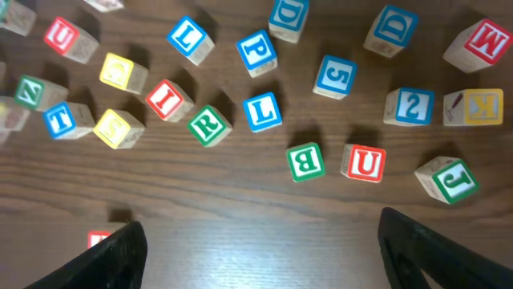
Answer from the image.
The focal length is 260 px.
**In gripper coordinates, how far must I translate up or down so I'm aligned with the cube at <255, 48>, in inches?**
The gripper's vertical error to the cube at <255, 48>, expressed in its own frame, is 2.0 in up.

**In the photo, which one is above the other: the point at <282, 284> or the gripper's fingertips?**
The gripper's fingertips appear above the point at <282, 284> in the photo.

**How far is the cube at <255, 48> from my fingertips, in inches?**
From the end effector fingertips to the cube at <255, 48> it is 7.5 in.

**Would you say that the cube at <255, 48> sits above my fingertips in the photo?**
Yes.

